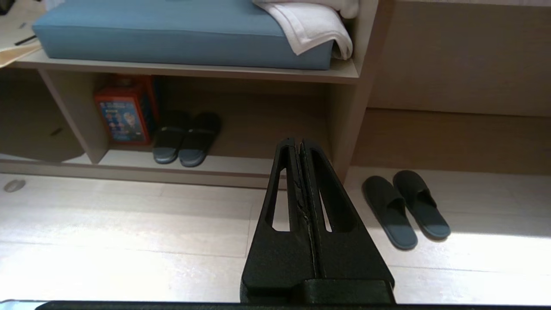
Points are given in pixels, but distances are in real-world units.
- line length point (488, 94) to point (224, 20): 1210 millimetres
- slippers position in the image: (395, 212)
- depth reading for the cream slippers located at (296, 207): Cream slippers not visible
